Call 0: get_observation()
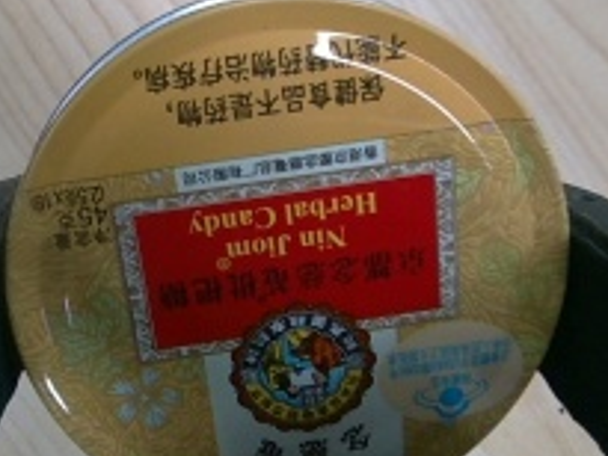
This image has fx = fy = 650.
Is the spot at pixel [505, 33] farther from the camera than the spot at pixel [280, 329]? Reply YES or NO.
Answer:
YES
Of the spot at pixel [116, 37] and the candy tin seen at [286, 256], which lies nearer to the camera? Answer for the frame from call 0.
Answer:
That would be the candy tin seen at [286, 256].
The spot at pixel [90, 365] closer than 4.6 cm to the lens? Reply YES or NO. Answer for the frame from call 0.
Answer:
NO
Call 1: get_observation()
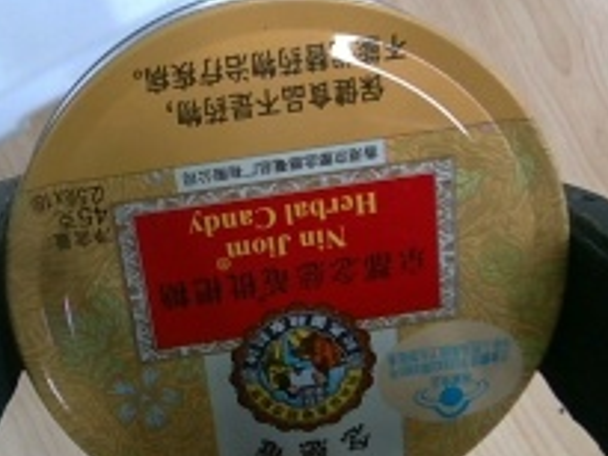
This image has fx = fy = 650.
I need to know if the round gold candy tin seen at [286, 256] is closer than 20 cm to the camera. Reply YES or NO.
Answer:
YES
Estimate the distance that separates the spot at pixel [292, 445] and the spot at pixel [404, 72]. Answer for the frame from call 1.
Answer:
I'd say 5 cm.
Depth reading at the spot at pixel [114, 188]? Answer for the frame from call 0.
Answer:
About 7 cm.
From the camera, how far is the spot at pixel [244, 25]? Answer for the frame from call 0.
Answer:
Approximately 7 cm.
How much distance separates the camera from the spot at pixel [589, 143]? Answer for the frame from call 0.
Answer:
It's 22 cm away.
